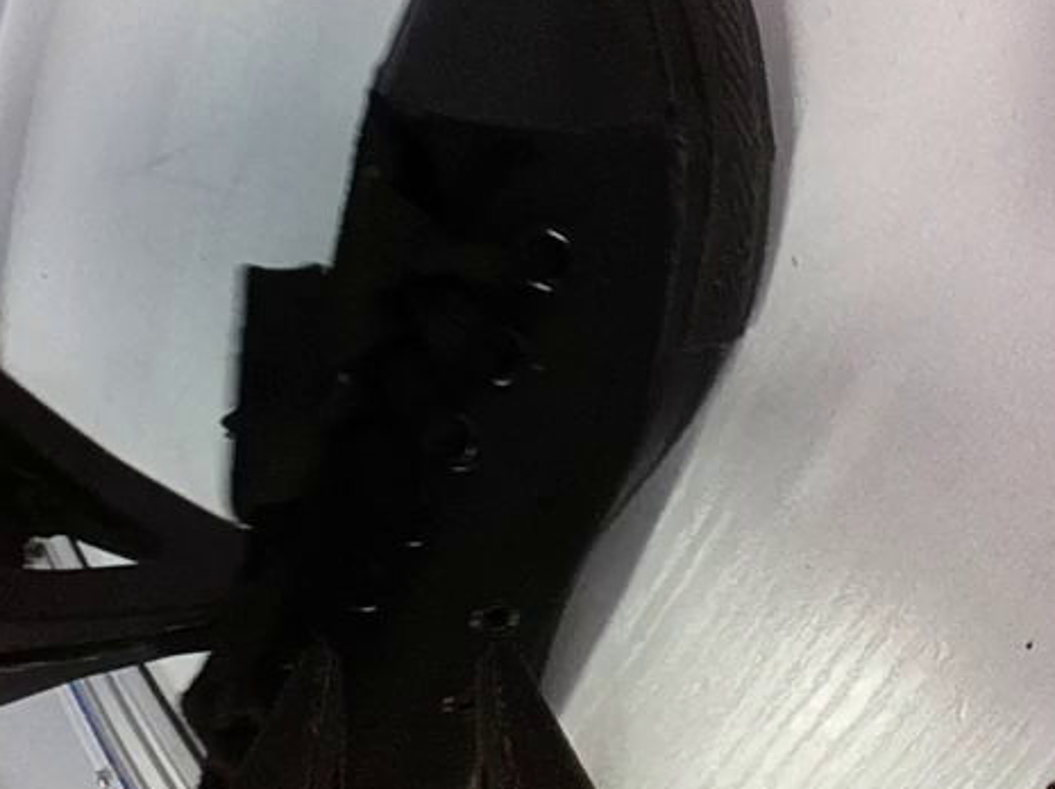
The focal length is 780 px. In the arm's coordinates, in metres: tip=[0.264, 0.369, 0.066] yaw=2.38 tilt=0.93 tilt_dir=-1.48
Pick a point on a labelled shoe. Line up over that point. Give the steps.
Labelled shoe: at (461, 393)
Where the gripper would land: (671, 559)
Error right in the image ≈ -0.015 m
Error up in the image ≈ 0.036 m
Image right, in the arm's axes = (cos(yaw), sin(yaw)) = (cos(2.38), sin(2.38)) = (-0.724, 0.690)
Image up, in the arm's axes = (-sin(yaw), cos(yaw)) = (-0.690, -0.724)
Move = error right × image right + error up × image up = -0.015 × (-0.724, 0.690) + 0.036 × (-0.690, -0.724) = (-0.014, -0.036) m
Target = tip + move = (0.264, 0.369) + (-0.014, -0.036) = (0.250, 0.333) m
Length of the move = √((-0.014)² + (-0.036)²) = 0.039 m
Lined up to begin with (within 0.02 m)? 0.039 ≥ 0.02, so no
